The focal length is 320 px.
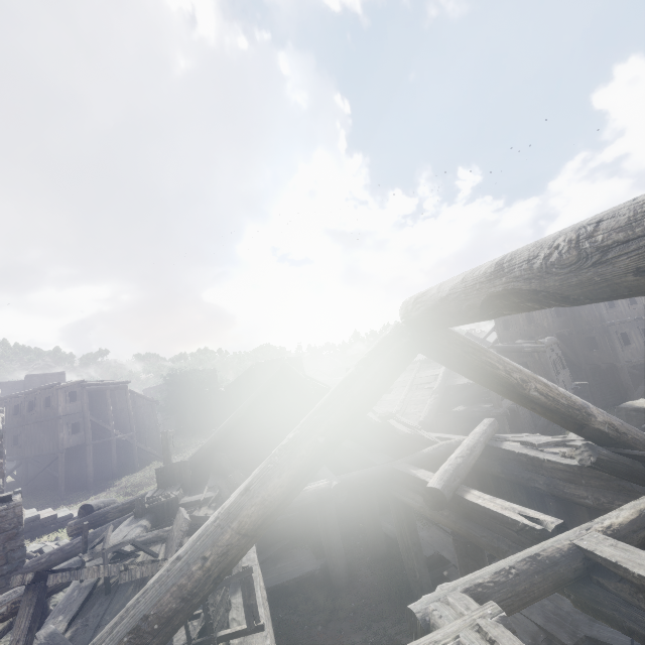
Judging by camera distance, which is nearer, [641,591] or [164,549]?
[641,591]

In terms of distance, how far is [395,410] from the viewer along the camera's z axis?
1781cm

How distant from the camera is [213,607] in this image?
10.8 feet

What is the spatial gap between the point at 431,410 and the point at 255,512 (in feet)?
48.6

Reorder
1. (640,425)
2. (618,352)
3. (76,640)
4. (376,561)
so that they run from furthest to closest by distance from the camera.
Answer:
(618,352)
(640,425)
(376,561)
(76,640)

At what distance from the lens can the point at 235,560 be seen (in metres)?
2.69

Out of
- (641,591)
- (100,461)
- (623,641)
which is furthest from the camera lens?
(100,461)

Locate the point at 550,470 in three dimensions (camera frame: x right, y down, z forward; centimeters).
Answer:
(481, 311, 680)

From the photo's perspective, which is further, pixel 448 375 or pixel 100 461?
pixel 100 461

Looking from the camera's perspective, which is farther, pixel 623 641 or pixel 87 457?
pixel 87 457

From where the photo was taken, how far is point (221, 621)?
3389 millimetres

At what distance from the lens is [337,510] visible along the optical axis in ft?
40.2

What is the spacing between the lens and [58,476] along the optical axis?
27.0m

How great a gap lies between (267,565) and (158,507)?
14.9 feet

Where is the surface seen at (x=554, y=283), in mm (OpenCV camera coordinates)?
(1275, -213, 1770)

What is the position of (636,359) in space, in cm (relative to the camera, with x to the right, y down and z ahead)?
(2164, 254, 2223)

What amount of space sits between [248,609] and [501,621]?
2447mm

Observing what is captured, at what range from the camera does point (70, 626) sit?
430 centimetres

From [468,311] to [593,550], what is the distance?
348 cm

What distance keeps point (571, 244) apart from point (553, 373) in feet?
60.8

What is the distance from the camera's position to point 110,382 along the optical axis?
32875 mm

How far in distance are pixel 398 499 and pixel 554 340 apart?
17.1 meters

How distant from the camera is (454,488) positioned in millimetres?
5887
